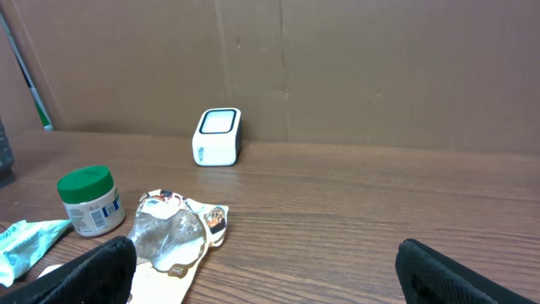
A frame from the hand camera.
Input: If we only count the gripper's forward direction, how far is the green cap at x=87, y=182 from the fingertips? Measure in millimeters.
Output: 246 mm
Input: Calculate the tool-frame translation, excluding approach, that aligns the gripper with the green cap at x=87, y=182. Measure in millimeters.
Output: Left: 248 mm and down: 123 mm
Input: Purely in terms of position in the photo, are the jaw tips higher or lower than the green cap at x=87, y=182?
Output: Lower
